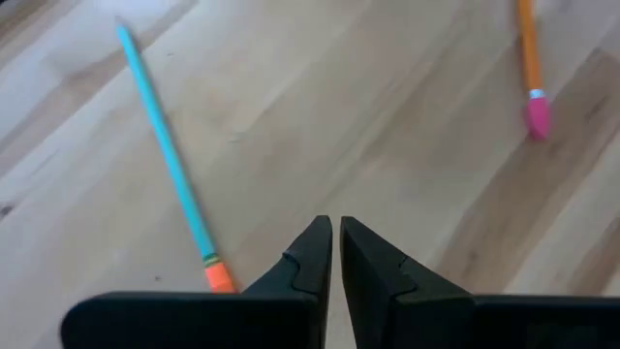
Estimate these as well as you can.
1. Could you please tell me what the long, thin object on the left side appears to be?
A pencil with an eraser tip
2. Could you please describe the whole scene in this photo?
A black two-fingered gripper reaches in from the bottom edge over a wooden surface with light and darker brown planks. A long teal item with an orange tip lies on the left, and an orange one with a pink tip lies at the upper right.
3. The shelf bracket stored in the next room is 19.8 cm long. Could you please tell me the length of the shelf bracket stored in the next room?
19.8 cm
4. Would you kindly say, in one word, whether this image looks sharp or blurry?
Blurry
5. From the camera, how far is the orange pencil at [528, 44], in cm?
20.9 cm
